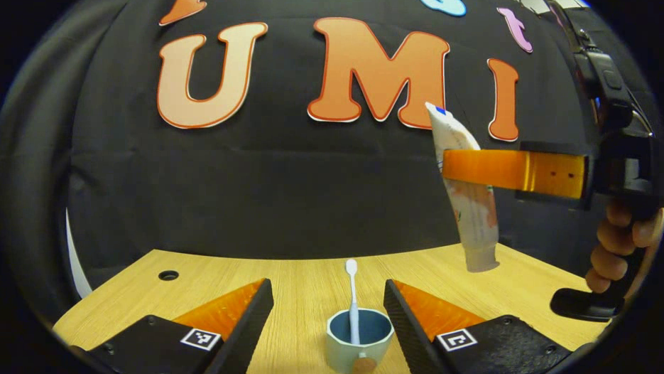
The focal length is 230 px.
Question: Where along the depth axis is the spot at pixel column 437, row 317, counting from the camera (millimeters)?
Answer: 90 millimeters.

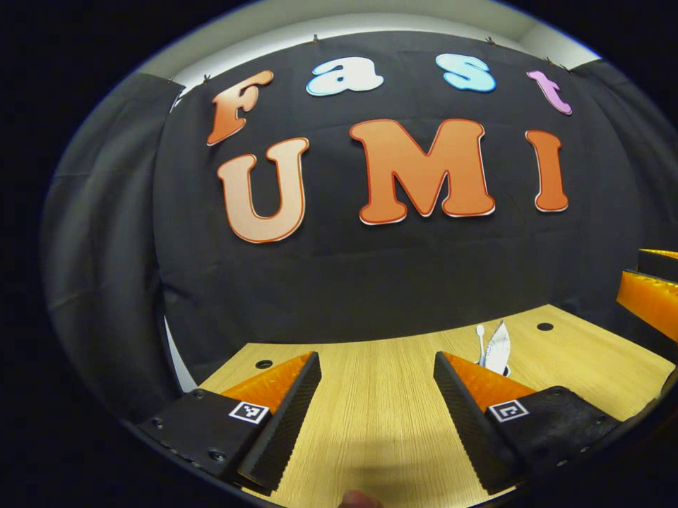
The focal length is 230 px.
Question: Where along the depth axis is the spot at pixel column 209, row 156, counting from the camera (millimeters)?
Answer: 609 millimeters.

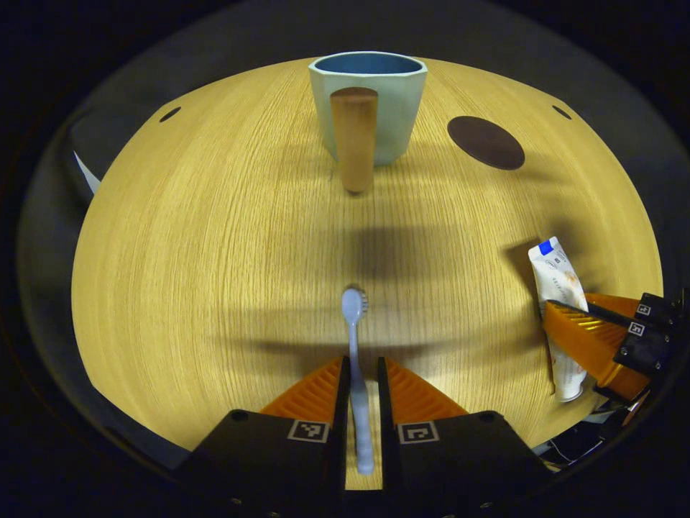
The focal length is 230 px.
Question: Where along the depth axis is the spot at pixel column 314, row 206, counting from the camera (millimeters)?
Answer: 213 millimeters.

